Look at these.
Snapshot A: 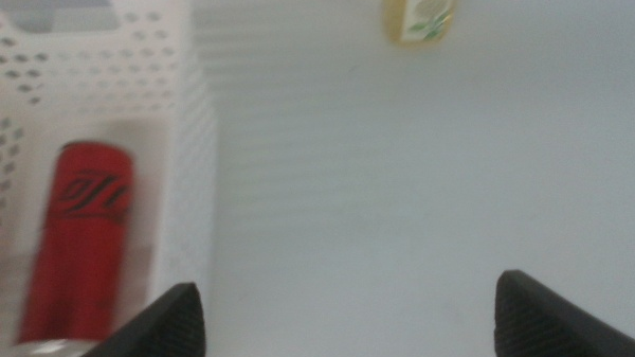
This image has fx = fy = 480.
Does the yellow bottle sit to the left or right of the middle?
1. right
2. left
1
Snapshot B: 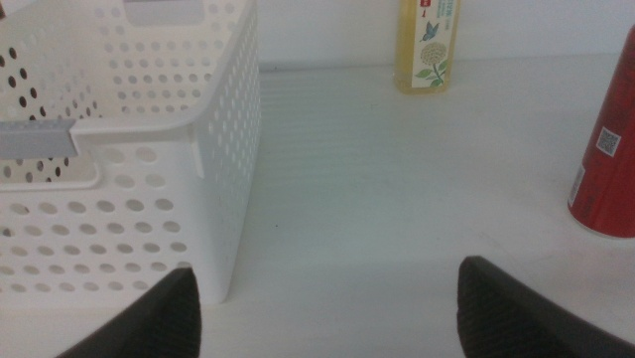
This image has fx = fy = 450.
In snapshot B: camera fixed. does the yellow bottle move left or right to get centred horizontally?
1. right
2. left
2
